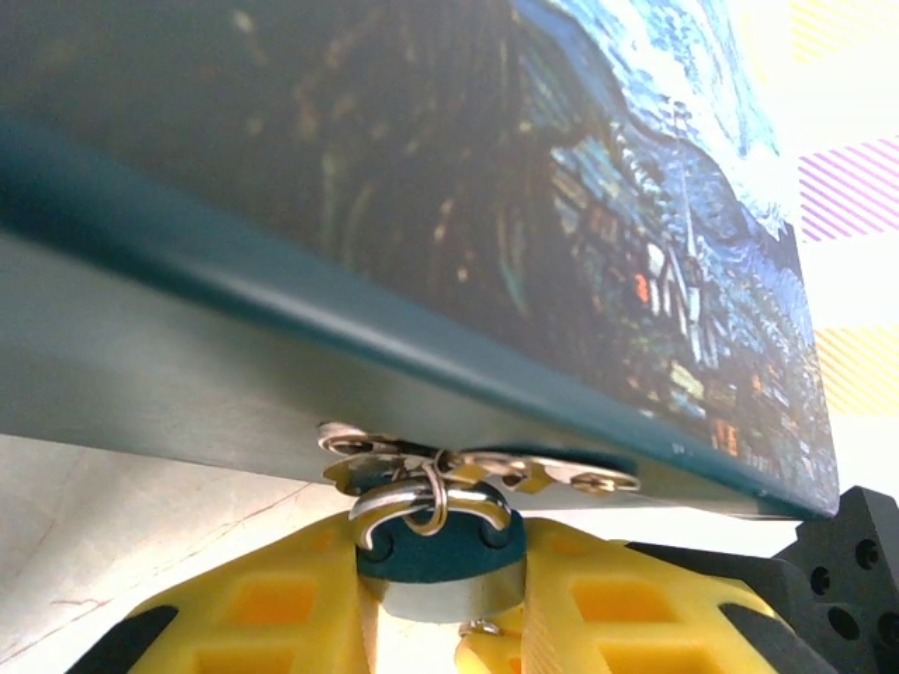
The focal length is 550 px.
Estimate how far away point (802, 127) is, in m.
0.55
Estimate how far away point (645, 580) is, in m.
0.07
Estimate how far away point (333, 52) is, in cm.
4.0
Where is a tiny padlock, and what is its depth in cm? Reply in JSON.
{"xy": [444, 567], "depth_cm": 7.5}
